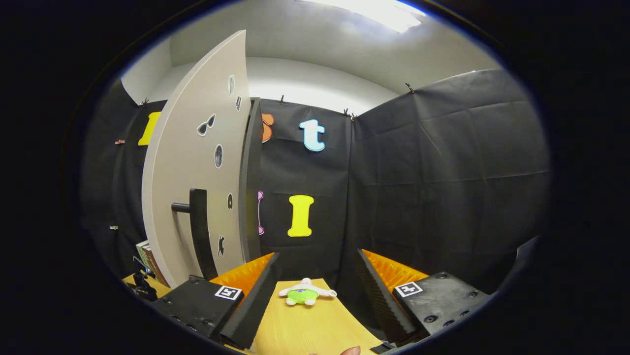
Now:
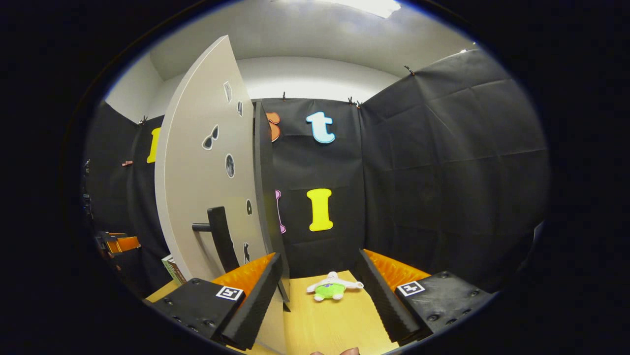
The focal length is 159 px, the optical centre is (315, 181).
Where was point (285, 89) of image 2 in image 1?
[284, 93]
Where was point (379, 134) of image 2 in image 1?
[369, 148]
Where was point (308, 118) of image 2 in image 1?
[301, 124]
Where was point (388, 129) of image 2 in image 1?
[378, 144]
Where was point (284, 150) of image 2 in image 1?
[272, 153]
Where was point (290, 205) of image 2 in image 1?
[271, 208]
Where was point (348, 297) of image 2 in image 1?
[320, 304]
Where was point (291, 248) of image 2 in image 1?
[267, 252]
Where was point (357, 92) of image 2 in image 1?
[353, 104]
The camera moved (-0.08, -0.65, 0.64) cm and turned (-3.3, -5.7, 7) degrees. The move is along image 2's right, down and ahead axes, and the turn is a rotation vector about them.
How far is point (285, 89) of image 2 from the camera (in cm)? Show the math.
Match in image 1: (284, 93)
Lens distortion: too large to triangulate
Estimated depth ≈ 102.0 cm
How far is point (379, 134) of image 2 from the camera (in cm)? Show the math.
Match in image 1: (369, 148)
Lens distortion: too large to triangulate
Estimated depth ≈ 89.1 cm
